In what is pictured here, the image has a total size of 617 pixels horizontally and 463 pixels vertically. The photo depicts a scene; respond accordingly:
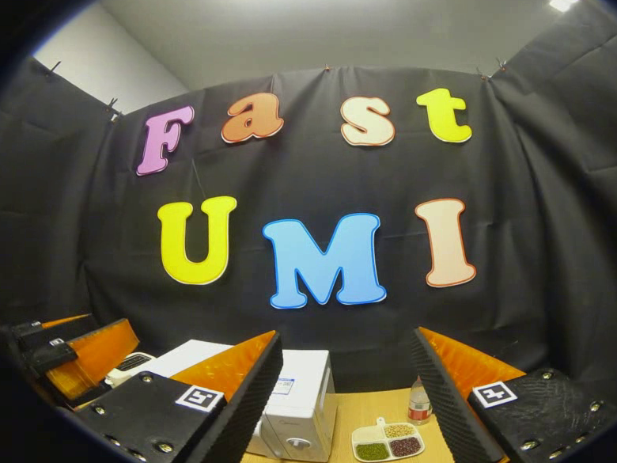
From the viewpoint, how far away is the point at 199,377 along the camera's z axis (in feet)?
0.29

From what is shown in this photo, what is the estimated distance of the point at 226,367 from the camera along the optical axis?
10.2cm

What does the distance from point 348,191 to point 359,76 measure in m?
0.56

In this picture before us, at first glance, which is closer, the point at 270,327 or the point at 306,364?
the point at 306,364

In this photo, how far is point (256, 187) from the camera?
2.568 feet

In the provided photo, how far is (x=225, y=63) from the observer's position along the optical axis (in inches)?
66.15

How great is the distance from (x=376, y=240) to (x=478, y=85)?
2.940 feet

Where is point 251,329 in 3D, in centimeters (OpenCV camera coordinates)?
(-19.3, 35.5, 74.3)

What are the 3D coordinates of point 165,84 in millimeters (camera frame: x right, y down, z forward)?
(-1378, -1488, 1651)

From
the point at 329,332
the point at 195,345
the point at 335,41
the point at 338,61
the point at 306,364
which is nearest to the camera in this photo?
the point at 306,364

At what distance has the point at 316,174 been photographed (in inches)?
30.28

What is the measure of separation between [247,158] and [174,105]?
1.658ft

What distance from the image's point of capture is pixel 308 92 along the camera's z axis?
0.80 m

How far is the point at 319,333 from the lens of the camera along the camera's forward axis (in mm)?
723

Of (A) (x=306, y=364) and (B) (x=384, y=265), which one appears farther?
(B) (x=384, y=265)

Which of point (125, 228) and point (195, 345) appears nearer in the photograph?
point (195, 345)

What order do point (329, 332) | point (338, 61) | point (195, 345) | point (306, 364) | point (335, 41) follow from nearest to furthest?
point (306, 364) → point (195, 345) → point (329, 332) → point (335, 41) → point (338, 61)

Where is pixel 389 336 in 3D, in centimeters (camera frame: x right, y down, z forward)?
(24.0, 37.2, 68.8)

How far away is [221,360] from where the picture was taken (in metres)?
0.11

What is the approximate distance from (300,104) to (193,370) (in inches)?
36.30

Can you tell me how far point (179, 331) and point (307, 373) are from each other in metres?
0.54

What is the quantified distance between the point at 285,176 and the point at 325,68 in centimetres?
56.7

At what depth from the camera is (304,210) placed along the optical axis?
76.2 centimetres
